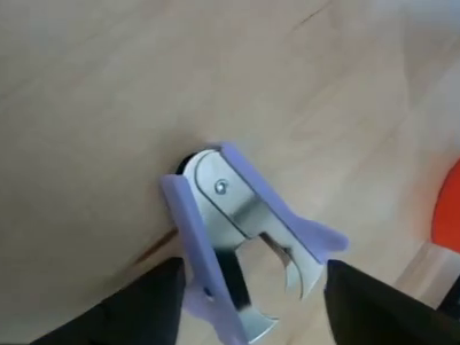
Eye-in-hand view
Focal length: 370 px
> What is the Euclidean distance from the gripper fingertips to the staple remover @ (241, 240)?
0.5 in
